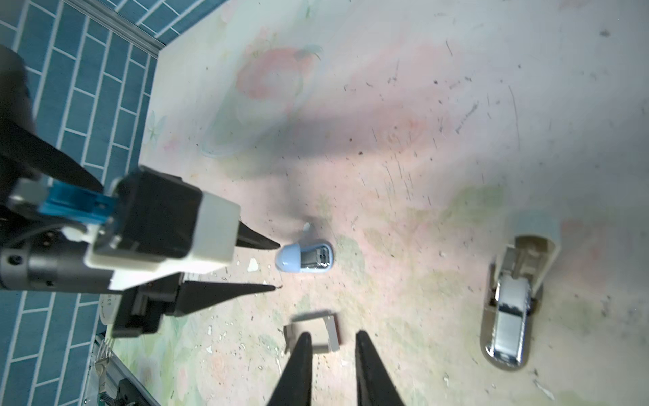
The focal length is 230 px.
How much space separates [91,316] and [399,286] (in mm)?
770

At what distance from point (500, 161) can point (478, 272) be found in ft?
0.274

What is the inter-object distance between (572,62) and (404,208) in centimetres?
15.3

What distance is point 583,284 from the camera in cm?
14.8

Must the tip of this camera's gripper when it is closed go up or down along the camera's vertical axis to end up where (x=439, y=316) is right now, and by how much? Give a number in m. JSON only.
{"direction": "down", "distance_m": 0.030}

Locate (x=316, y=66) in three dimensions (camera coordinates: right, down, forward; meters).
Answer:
(-0.017, -0.178, 0.300)

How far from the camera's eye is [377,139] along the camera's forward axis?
0.239 m

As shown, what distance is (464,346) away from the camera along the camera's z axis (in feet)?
0.581

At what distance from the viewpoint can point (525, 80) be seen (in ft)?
0.589

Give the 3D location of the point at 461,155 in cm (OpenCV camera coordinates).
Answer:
(11.2, -4.6, 19.6)

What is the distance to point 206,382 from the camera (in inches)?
13.01

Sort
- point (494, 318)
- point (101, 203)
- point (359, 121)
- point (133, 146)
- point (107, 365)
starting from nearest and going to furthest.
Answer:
1. point (101, 203)
2. point (494, 318)
3. point (359, 121)
4. point (107, 365)
5. point (133, 146)

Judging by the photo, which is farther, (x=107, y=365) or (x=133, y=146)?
(x=133, y=146)

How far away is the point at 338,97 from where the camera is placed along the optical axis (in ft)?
0.900

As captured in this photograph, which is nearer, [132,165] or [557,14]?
[557,14]

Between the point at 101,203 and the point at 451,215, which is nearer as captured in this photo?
the point at 101,203

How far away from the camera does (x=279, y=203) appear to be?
301 mm

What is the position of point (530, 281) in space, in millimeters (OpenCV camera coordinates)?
(128, 41, 146)

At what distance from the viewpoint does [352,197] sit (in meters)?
0.245

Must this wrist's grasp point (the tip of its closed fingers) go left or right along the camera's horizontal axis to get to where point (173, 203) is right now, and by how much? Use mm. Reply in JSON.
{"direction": "left", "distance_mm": 64}

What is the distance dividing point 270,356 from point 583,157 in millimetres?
336

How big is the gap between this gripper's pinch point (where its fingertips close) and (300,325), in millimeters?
179

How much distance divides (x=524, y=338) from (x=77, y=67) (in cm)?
89.4

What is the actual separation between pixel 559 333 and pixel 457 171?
0.407 feet

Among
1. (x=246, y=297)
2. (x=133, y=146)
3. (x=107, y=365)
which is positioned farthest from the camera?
(x=133, y=146)

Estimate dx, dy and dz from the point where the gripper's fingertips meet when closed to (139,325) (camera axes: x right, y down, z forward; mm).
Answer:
(-112, 12, 41)

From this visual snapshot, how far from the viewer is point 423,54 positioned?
8.90 inches
